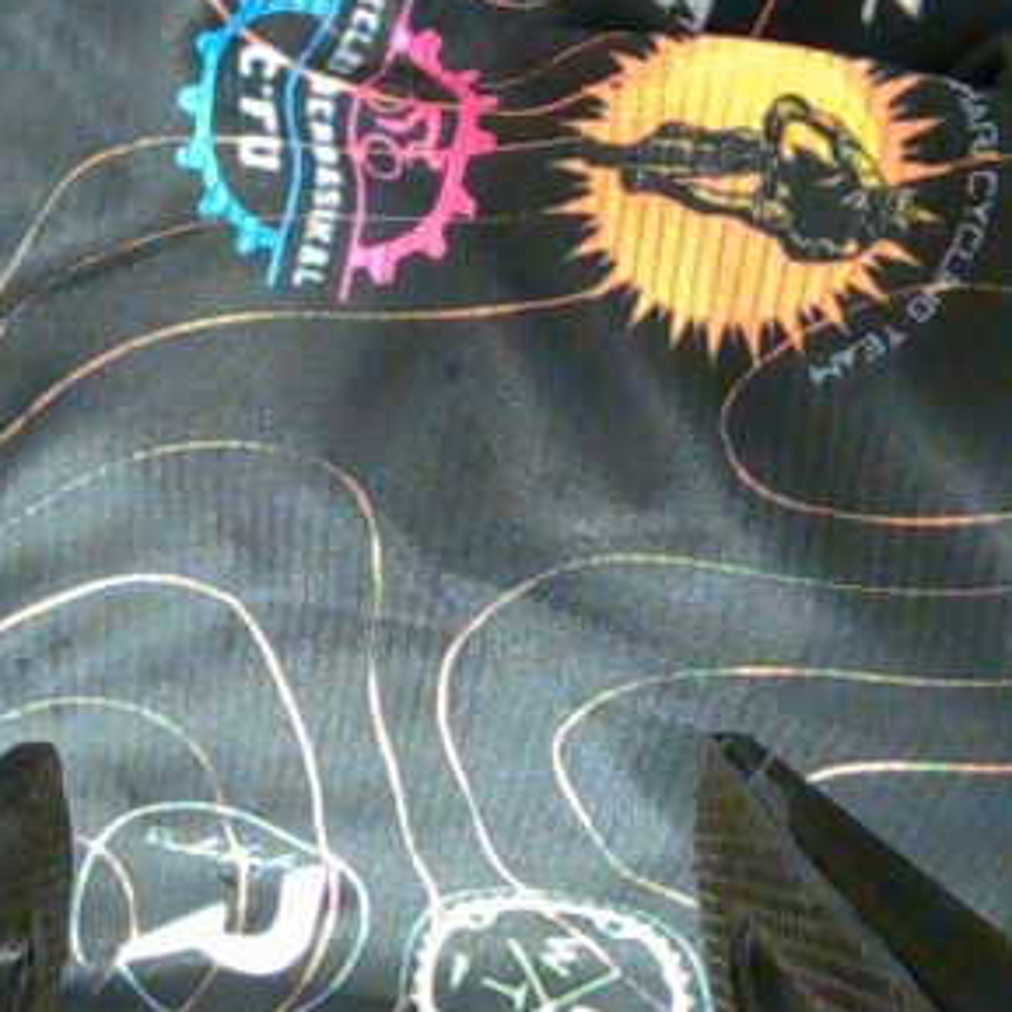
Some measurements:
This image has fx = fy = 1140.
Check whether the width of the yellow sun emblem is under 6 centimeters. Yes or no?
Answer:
yes
